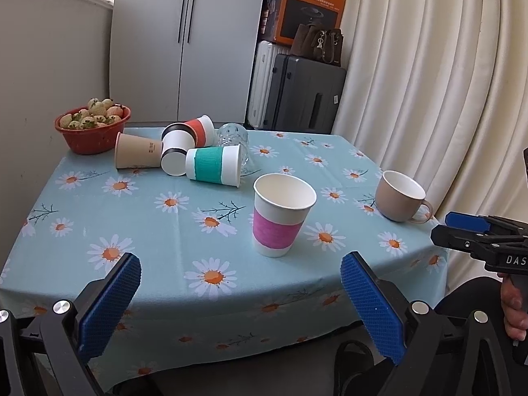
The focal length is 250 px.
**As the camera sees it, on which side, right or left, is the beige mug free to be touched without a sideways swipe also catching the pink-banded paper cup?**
right

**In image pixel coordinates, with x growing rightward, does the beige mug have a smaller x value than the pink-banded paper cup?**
no

